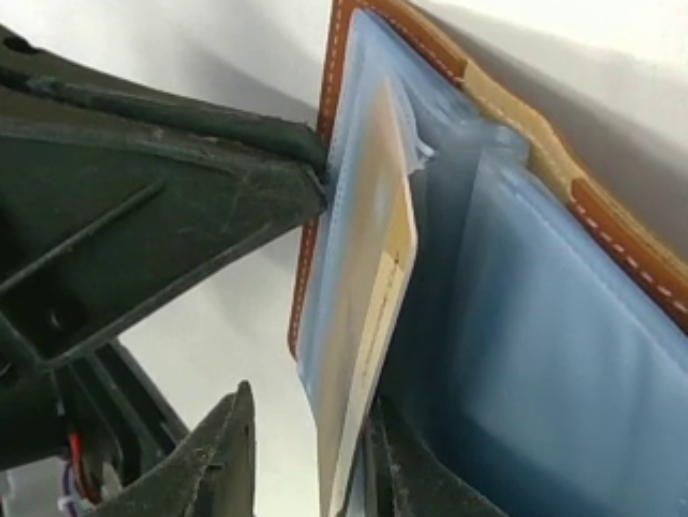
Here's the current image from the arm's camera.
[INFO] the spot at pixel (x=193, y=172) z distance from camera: 18.0 cm.
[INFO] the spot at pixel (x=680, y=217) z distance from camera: 12.6 cm.
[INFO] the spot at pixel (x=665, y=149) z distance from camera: 12.6 cm.
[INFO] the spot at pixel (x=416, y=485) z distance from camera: 9.8 cm.
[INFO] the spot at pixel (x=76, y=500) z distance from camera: 52.7 cm.
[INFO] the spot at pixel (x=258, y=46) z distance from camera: 22.7 cm.
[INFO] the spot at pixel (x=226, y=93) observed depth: 24.8 cm.
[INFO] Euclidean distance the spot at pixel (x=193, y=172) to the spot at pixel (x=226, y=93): 7.4 cm.
